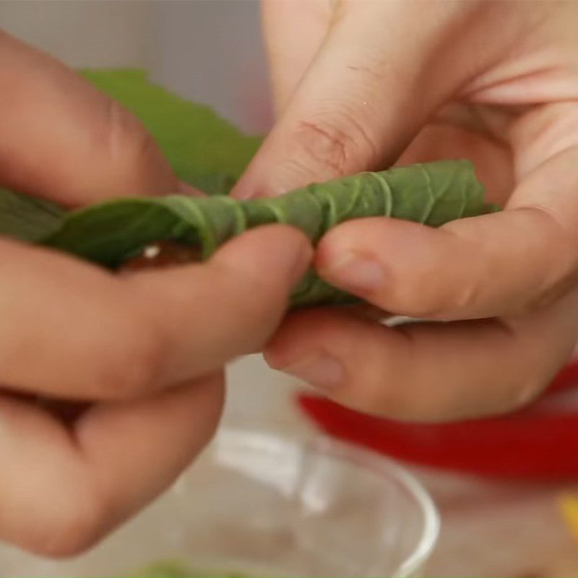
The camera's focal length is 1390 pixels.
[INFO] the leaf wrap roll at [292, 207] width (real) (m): 0.017
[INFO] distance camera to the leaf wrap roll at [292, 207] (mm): 219
